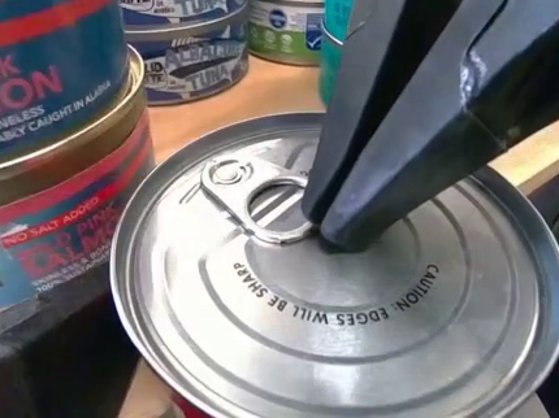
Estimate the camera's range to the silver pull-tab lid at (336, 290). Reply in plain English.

Estimated at 8.3 cm.

